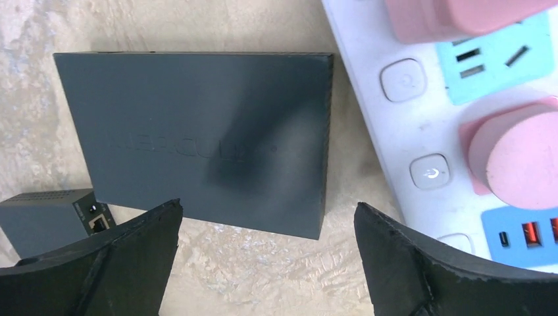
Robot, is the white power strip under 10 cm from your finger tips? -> yes
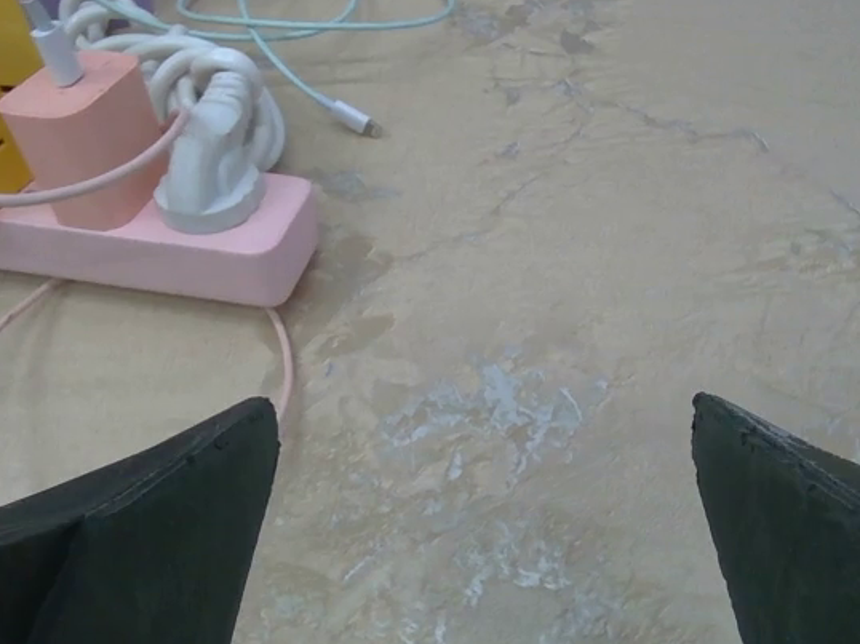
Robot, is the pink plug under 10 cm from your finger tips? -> no
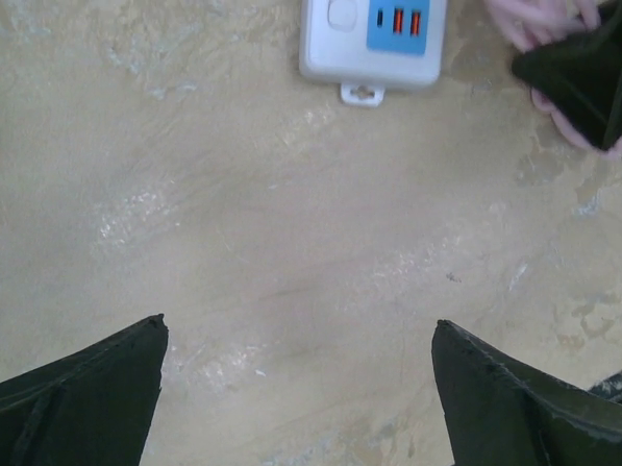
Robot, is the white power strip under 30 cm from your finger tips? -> yes
